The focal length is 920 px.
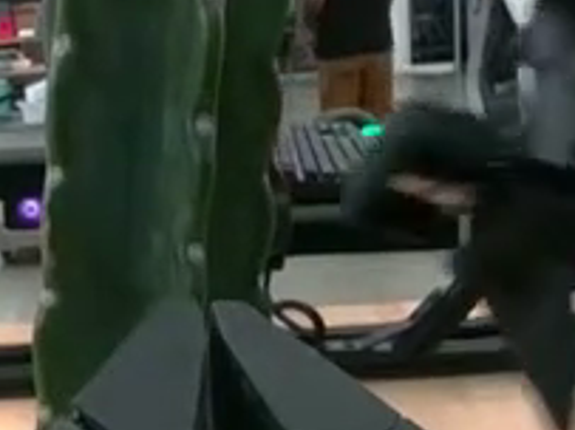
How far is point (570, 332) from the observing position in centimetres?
34.0

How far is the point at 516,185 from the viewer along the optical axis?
356 mm

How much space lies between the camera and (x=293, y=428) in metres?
0.074

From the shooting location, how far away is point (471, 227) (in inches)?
14.24

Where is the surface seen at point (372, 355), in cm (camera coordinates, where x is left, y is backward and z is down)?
(-6.0, -73.1, 10.7)

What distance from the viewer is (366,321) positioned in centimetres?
79.8

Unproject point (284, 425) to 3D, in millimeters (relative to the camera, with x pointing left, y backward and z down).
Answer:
(1, -75, 17)

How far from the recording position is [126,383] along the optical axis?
0.080 meters

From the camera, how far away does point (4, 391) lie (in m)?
0.724

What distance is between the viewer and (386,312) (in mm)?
821

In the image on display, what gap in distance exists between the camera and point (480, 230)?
1.175 ft
